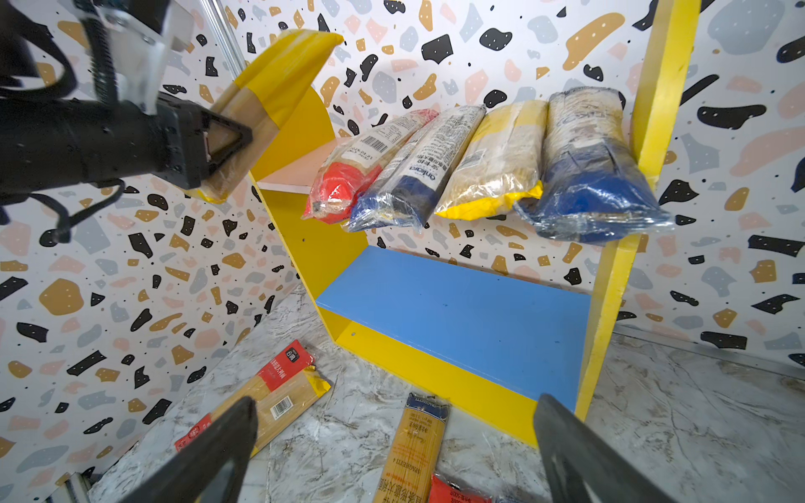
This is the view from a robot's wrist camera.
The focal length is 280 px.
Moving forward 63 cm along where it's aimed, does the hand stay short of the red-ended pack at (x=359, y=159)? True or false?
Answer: False
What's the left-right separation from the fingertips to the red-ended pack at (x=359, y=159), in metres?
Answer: 0.037 to the left
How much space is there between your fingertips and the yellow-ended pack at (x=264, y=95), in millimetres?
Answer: 365
